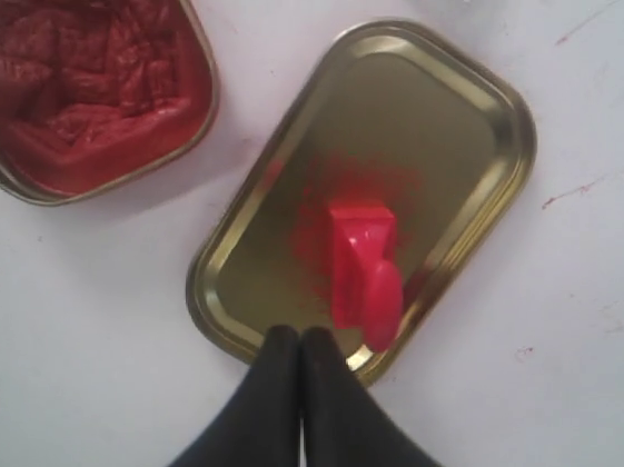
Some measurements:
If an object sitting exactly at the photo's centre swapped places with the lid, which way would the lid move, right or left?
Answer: Left
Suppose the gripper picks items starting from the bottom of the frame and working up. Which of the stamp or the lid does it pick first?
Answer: The stamp
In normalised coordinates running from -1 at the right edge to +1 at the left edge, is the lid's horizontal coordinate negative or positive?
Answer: Negative
